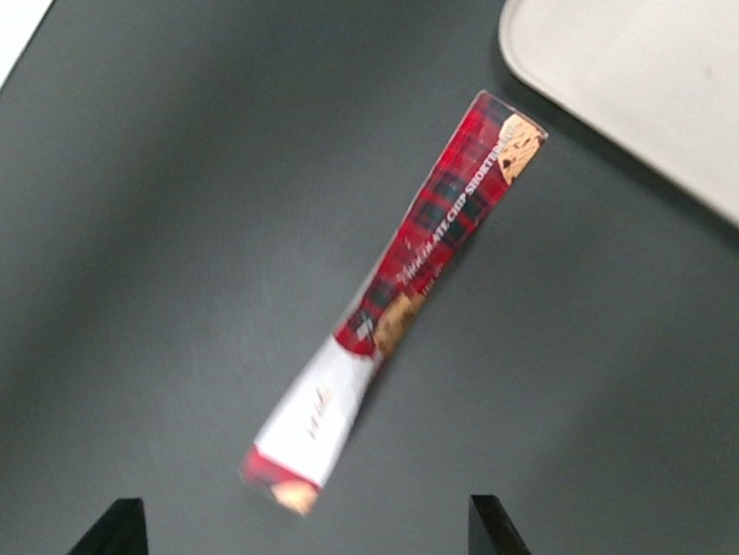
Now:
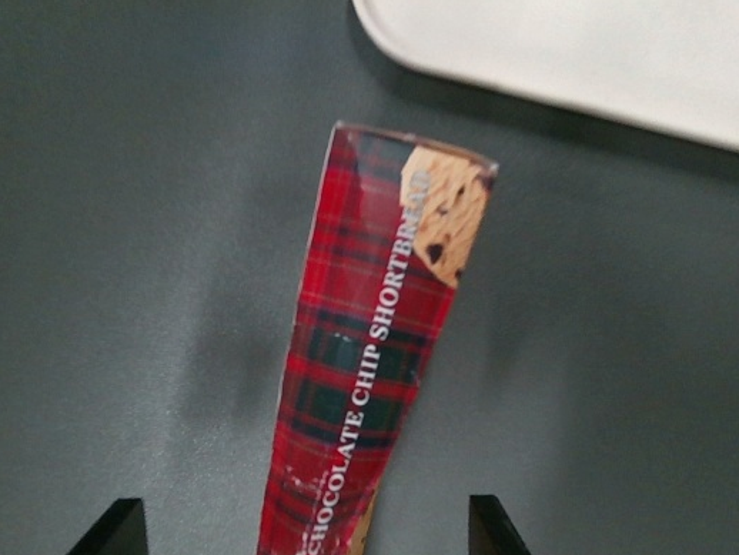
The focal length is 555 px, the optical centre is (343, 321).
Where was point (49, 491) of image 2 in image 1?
[221, 252]
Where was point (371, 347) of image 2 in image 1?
[463, 195]
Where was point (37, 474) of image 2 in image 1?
[218, 240]
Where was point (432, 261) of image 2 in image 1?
[504, 167]
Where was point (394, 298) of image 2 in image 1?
[481, 177]
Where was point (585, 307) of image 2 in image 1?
[568, 251]
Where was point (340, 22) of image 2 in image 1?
[487, 38]
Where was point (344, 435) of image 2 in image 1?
[437, 230]
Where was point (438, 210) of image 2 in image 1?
[514, 145]
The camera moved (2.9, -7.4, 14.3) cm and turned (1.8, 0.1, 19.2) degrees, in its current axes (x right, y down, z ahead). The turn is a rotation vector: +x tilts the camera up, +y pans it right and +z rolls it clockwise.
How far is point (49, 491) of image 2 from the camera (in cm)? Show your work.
Match in image 1: (221, 252)
Lens distortion: small
With the camera's turn undone = (221, 252) rotated by (-1.8, -0.1, -19.2) degrees = (207, 313)
Parallax in y = 313 - 491 = -178 px
Pixels from centre = 313 - 321 = -8 px
Depth = (focal length · move down - pixels from centre · move ahead) / parallax = (555 · (-7.4) - (-8) · 14.3) / (-178) = (-4107 - (-114.4)) / (-178) = -3992.6 / (-178) = 22.4 cm
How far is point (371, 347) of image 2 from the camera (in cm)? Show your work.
Match in image 1: (463, 195)
Lens distortion: small
With the camera's turn undone = (463, 195) rotated by (-1.8, -0.1, -19.2) degrees = (416, 181)
Parallax in y = 181 - 347 = -166 px
Pixels from centre = 181 - 321 = -140 px
Depth = (focal length · move down - pixels from centre · move ahead) / parallax = (555 · (-7.4) - (-140) · 14.3) / (-166) = (-4107 - (-2002)) / (-166) = -2105 / (-166) = 12.7 cm
